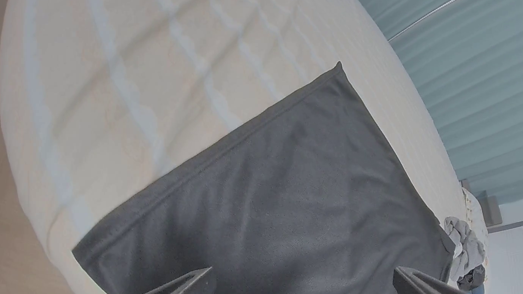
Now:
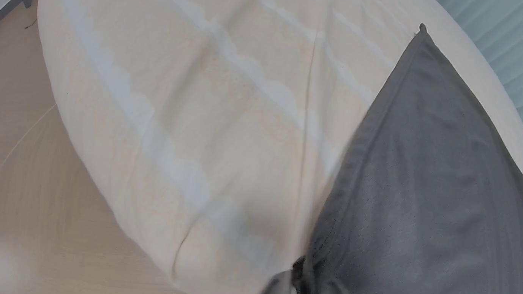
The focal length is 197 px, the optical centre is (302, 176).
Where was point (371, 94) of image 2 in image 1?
[239, 123]
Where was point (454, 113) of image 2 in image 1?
[343, 148]
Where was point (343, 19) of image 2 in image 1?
[245, 51]
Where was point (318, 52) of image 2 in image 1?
[197, 82]
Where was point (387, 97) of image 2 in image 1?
[258, 127]
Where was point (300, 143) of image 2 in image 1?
[147, 161]
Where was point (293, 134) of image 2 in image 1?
[143, 153]
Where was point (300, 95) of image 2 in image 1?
[162, 120]
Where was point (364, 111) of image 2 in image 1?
[224, 139]
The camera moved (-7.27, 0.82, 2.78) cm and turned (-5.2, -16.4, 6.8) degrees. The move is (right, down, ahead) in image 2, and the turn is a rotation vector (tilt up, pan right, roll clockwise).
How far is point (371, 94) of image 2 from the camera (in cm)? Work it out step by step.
In image 1: (239, 123)
Lens distortion: too large to triangulate
Estimated depth ≈ 15.6 cm
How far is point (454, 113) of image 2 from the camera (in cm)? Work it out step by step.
In image 1: (343, 148)
Lens distortion: too large to triangulate
Estimated depth ≈ 20.8 cm
